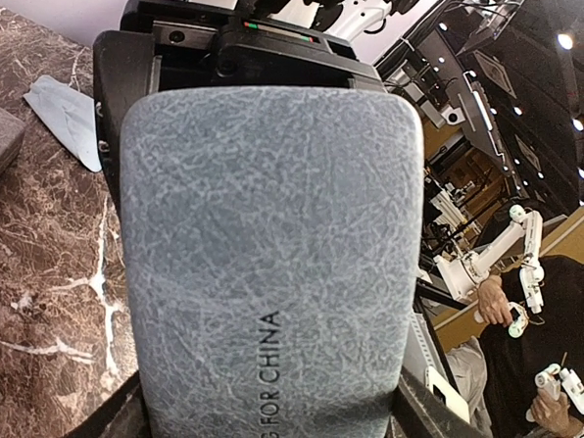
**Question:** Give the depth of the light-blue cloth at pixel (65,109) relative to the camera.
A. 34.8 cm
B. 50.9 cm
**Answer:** A

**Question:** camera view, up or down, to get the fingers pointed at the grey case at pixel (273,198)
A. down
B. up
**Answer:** B

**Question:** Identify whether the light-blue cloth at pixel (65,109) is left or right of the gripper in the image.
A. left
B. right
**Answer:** A

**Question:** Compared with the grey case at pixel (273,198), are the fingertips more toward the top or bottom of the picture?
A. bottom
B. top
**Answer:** A

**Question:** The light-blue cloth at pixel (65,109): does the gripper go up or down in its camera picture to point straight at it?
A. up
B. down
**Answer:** A

